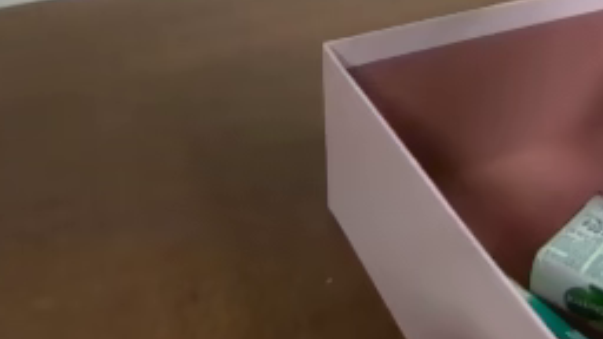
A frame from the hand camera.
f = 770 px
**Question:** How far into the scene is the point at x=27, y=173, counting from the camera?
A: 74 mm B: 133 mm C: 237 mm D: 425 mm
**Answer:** D

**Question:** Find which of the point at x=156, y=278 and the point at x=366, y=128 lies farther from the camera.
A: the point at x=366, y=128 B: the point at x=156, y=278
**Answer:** B

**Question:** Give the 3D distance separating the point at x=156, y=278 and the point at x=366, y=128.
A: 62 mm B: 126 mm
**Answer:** B

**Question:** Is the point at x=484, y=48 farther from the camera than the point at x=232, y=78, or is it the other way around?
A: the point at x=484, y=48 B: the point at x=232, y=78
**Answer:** B

